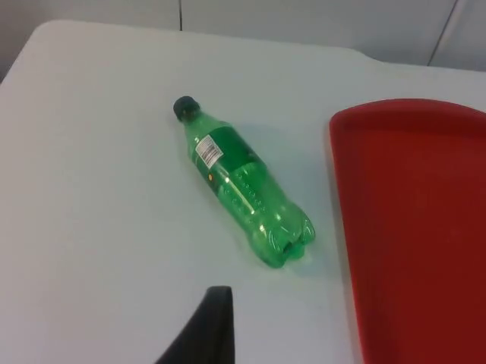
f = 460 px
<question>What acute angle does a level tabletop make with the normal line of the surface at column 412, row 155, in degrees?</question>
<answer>90 degrees</answer>
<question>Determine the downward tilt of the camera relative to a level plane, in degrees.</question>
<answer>49 degrees</answer>
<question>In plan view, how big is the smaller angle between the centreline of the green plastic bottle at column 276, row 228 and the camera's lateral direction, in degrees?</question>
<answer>57 degrees</answer>
